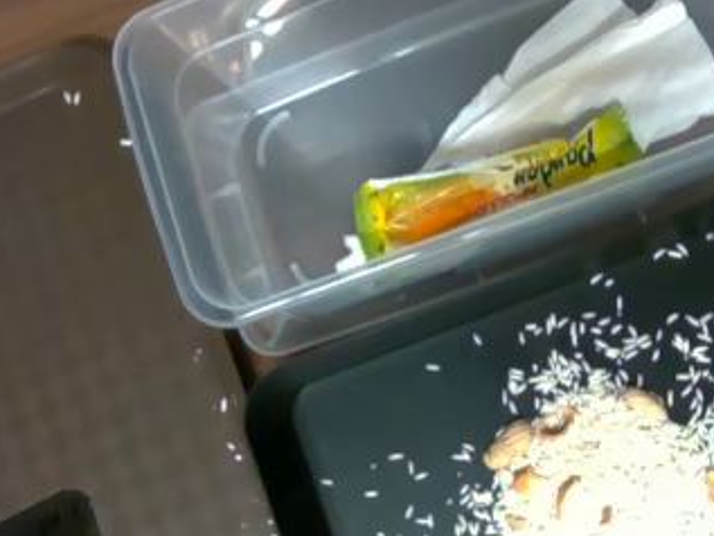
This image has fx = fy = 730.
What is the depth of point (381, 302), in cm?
35.9
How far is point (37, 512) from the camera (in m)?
0.087
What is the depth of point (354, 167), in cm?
37.2
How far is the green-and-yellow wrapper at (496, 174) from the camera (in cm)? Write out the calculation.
True size ≈ 13.1 cm
Opposite edges: (356, 224), (626, 129)
Apparent size = sqrt((626 - 356)^2 + (224 - 129)^2) = 286 px
Depth = focal length * true size / apparent size = 730 * 13.1 / 286 = 33.4 cm
